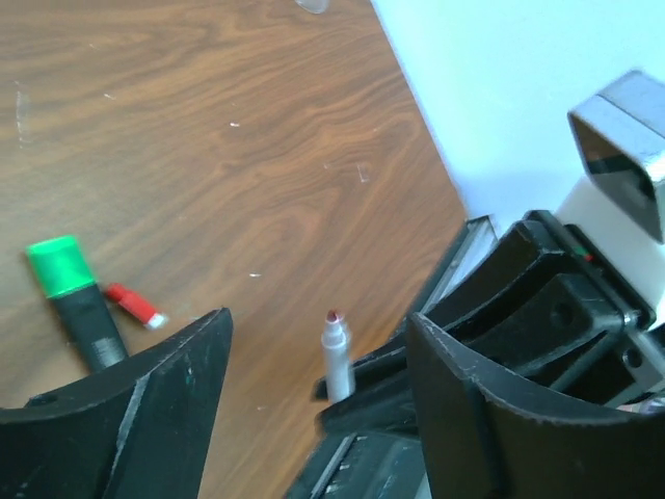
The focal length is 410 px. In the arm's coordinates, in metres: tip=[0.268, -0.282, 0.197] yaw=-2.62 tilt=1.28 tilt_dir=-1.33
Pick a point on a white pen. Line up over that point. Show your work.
White pen: pixel (336, 340)
Going straight down, the gripper lands at: (316, 319)
Offset right in the image ≈ 0.008 m
Offset up in the image ≈ -0.007 m
Image right, in the arm's axes = (cos(yaw), sin(yaw)) = (cos(-2.62), sin(-2.62)) = (-0.867, -0.498)
Image up, in the arm's axes = (-sin(yaw), cos(yaw)) = (0.498, -0.867)
Move = offset right × image right + offset up × image up = 0.008 × (-0.867, -0.498) + (-0.007) × (0.498, -0.867) = (-0.010, 0.002) m
Goal = tip + move = (0.268, -0.282) + (-0.010, 0.002) = (0.258, -0.280) m
Distance to move = √((-0.010)² + 0.002²) = 0.010 m
Lined up to begin with (within 0.02 m)? 0.010 < 0.02, so yes
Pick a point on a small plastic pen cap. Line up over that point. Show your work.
Small plastic pen cap: pixel (63, 272)
Going straight down, the gripper lands at: (316, 319)
Offset right in the image ≈ -0.055 m
Offset up in the image ≈ 0.041 m
Image right, in the arm's axes = (cos(yaw), sin(yaw)) = (cos(-2.62), sin(-2.62)) = (-0.867, -0.498)
Image up, in the arm's axes = (-sin(yaw), cos(yaw)) = (0.498, -0.867)
Move = offset right × image right + offset up × image up = -0.055 × (-0.867, -0.498) + 0.041 × (0.498, -0.867) = (0.068, -0.008) m
Goal = tip + move = (0.268, -0.282) + (0.068, -0.008) = (0.336, -0.290) m
Distance to move = √(0.068² + (-0.008)²) = 0.068 m
Lined up to begin with (within 0.02 m)? 0.068 ≥ 0.02, so no
